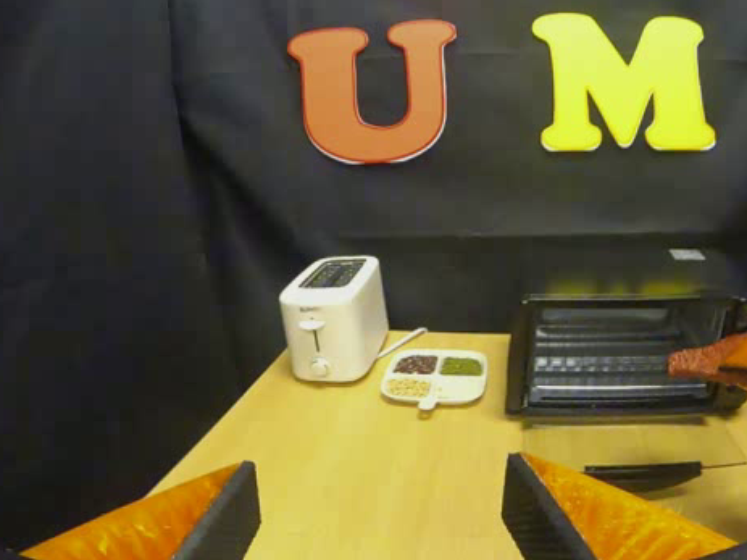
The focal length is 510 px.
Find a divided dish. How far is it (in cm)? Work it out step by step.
Location: (436, 375)
Edge pixels: (383, 379), (486, 379)
Span in pixels = 486 - 383 = 103 px
Real span ~ 14.8 cm
Distance from the camera = focal length * real span / span in pixels = 510 * 14.8 / 103 = 73.3 cm
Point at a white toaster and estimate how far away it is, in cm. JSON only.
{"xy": [334, 317], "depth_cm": 69.7}
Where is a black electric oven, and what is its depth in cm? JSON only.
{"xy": [625, 349], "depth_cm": 67.1}
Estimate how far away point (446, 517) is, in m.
0.455
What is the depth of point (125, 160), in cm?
79.7
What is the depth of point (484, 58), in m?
0.841
